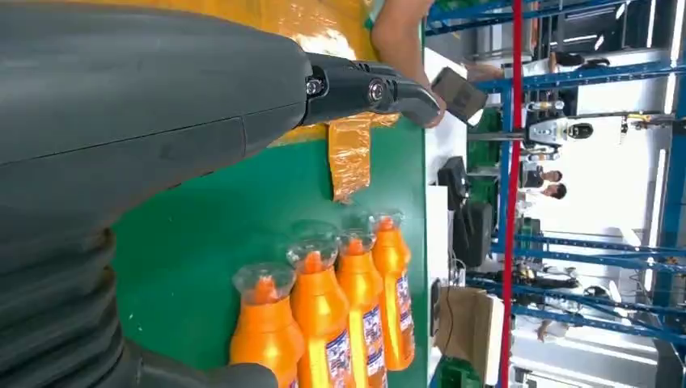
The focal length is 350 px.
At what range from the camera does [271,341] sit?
13.34 inches

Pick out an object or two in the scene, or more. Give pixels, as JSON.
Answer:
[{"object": "sheet", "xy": [349, 153]}, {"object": "bottles", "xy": [323, 316]}]

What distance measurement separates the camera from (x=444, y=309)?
1.048m

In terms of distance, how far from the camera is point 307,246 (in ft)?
1.461

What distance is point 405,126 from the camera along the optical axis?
764mm

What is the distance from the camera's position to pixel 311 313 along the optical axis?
0.412m

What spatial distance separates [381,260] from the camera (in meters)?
0.578
